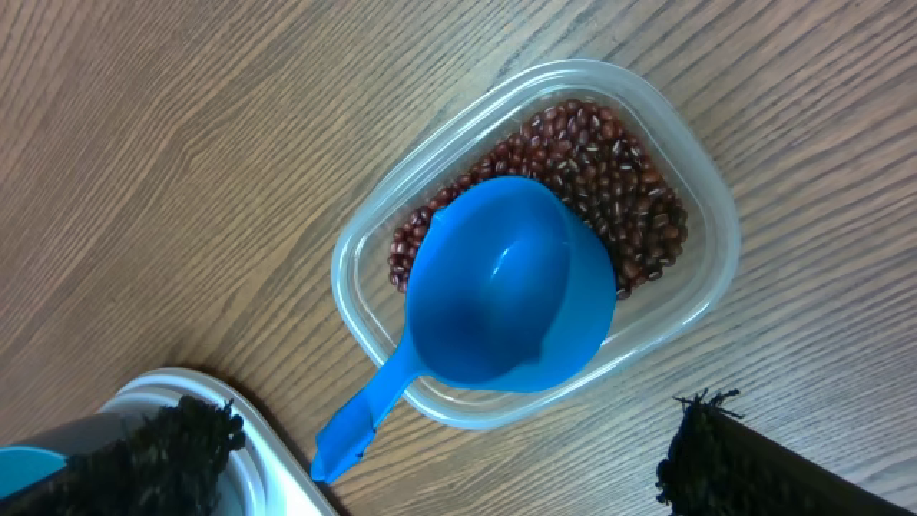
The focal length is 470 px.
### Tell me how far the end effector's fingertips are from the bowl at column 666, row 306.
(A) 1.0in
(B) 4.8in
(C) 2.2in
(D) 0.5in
(B) 4.8in

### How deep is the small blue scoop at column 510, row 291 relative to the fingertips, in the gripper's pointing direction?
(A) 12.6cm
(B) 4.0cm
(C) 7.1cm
(A) 12.6cm

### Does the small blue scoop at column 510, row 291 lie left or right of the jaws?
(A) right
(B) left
(A) right

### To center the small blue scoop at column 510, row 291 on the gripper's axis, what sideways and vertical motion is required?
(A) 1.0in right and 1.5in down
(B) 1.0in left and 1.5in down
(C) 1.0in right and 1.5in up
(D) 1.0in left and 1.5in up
(A) 1.0in right and 1.5in down

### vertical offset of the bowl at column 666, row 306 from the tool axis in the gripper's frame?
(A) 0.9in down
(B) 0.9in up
(A) 0.9in down

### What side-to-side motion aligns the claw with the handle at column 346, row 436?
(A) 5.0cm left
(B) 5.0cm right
(A) 5.0cm left

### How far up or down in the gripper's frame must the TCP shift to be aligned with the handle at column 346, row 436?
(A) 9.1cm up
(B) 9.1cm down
(B) 9.1cm down

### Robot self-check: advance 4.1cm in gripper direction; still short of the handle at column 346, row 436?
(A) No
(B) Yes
(B) Yes

